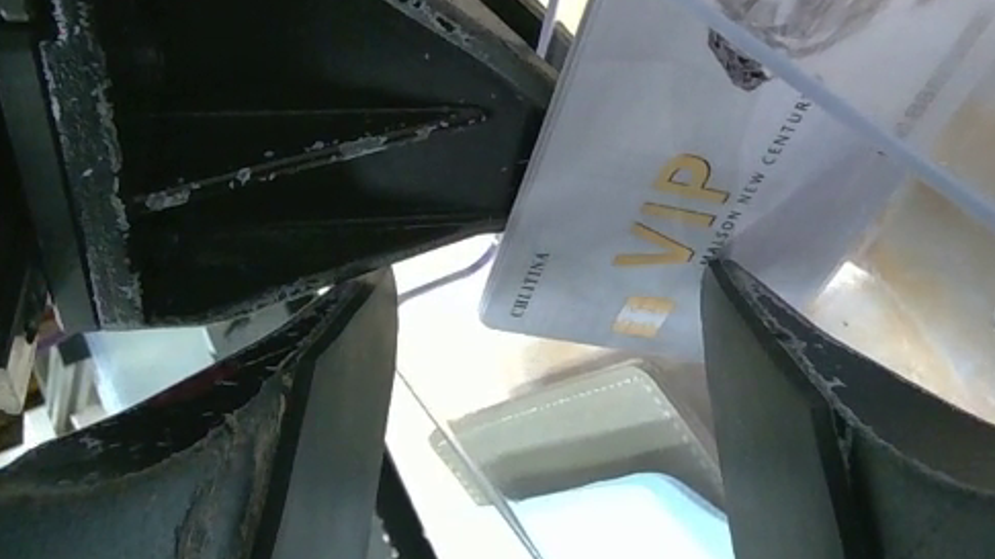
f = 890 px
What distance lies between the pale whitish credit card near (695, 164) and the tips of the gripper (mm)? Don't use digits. Thirty-five millimetres
